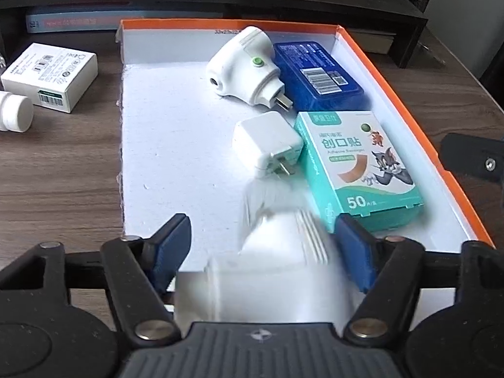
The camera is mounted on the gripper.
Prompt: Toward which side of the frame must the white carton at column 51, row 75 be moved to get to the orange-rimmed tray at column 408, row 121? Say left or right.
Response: Right.

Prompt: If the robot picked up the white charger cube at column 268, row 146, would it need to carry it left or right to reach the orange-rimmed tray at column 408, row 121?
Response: Right.

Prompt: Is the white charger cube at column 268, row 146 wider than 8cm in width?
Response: Nope.

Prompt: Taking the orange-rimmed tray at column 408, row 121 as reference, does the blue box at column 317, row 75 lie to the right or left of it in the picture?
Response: Left.

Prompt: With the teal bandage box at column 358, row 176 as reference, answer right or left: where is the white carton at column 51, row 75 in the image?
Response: Left.

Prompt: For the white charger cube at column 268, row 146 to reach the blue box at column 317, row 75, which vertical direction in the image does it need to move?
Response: Up.

